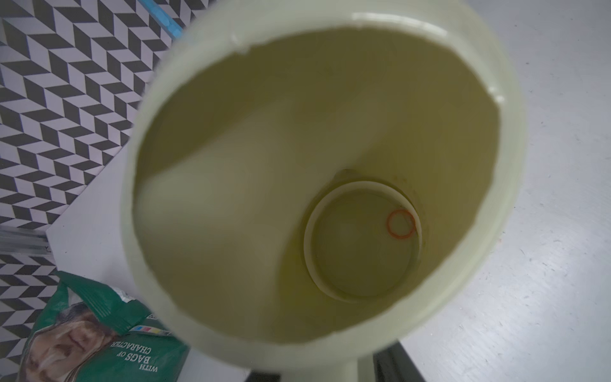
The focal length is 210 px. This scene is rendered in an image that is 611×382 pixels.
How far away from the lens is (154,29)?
372 mm

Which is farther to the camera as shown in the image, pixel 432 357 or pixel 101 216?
pixel 101 216

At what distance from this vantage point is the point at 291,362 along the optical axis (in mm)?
43

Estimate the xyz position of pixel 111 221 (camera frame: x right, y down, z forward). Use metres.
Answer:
(-0.360, 0.032, 0.367)

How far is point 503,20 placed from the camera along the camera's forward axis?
0.906 feet

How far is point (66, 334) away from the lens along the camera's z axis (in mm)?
216

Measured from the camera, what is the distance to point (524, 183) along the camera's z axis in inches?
8.75

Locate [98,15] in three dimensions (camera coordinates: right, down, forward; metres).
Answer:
(-0.334, -0.262, 0.324)

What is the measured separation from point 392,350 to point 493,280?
0.663ft

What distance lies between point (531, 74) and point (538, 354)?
0.915 feet

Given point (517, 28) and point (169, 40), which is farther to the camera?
point (169, 40)

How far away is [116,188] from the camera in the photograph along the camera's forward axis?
0.385 m

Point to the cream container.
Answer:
(298, 166)

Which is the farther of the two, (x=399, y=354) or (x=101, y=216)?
(x=101, y=216)

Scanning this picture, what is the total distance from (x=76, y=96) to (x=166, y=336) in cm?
39.8

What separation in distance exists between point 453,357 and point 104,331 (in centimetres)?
35.8

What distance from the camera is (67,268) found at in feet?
1.193

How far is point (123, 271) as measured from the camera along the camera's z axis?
330 millimetres
